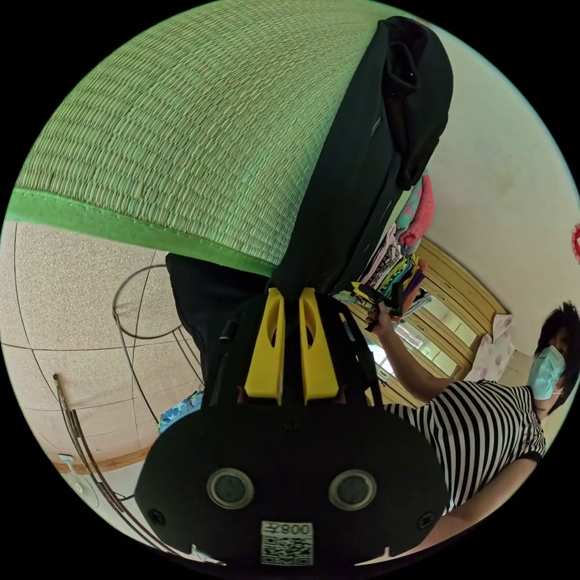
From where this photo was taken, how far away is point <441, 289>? Seen from the camera, point <441, 289> lies at a depth of 1.359 meters.
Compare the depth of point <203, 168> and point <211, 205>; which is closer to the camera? Depth-wise, of point <203, 168> and point <211, 205>, the nearer is point <203, 168>.
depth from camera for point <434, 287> Point <434, 287> sits 1.393 meters from the camera.
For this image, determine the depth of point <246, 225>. Point <246, 225> appears at a camera distance of 0.176 meters.
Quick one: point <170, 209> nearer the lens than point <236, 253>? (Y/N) Y
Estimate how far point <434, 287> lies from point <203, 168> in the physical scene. The actual distance between point <203, 168> and point <434, 287> is close to 2.014 meters.
